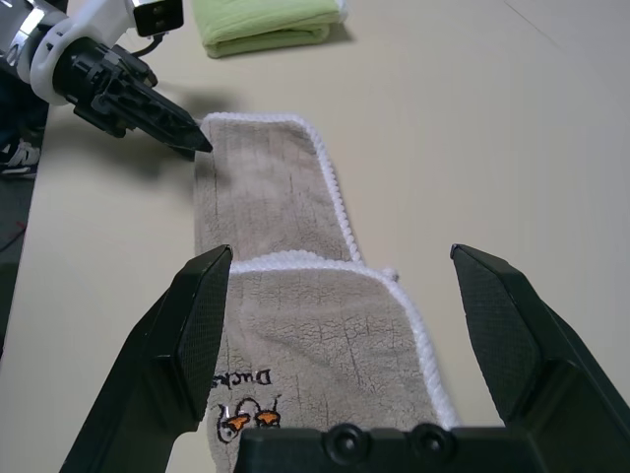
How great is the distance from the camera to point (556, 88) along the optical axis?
15.47 inches

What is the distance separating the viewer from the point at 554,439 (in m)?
0.078

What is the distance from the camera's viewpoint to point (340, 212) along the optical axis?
0.306m

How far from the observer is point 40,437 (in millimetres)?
225

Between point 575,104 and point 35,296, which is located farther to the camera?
point 575,104

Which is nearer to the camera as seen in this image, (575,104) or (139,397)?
(139,397)

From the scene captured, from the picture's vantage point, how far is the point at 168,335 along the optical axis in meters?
0.083

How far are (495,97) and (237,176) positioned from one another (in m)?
0.267

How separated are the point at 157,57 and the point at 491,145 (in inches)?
14.07

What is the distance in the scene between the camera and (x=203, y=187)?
0.322 metres

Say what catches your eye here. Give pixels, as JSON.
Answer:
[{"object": "towel", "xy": [295, 334]}]

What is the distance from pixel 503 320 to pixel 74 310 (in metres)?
0.279

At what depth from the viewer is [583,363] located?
0.242ft

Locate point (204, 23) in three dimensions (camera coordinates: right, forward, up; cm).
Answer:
(-11.4, 41.6, 23.0)

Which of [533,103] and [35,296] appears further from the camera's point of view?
[533,103]

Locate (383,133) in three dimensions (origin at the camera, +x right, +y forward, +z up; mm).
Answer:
(68, 357, 95)

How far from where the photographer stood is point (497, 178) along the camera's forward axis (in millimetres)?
327

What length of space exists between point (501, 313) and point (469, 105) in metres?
0.336
